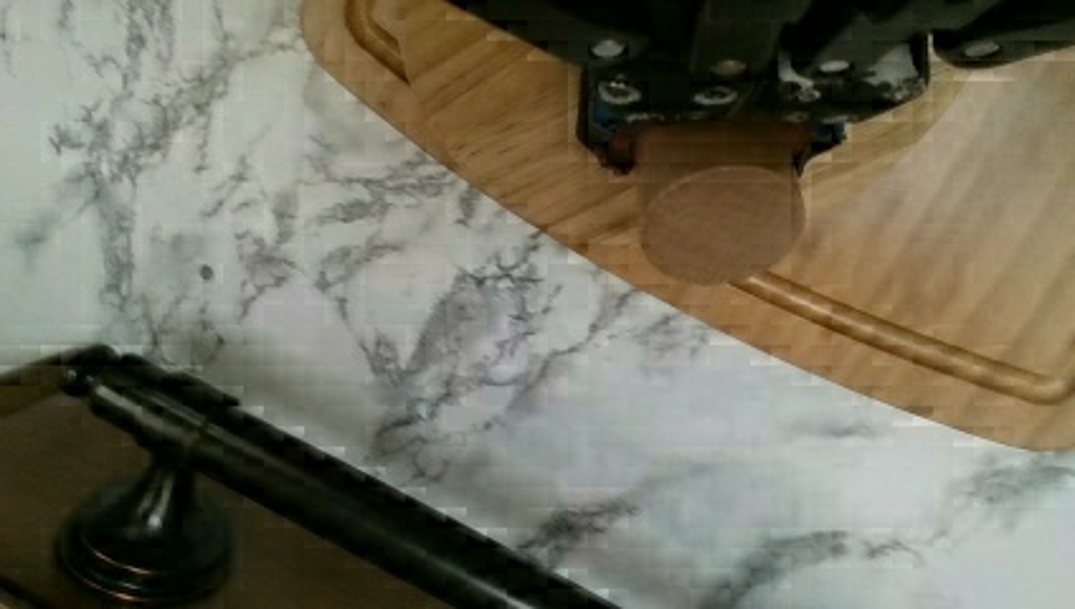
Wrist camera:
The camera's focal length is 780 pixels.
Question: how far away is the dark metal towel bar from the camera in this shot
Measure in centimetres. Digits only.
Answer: 23

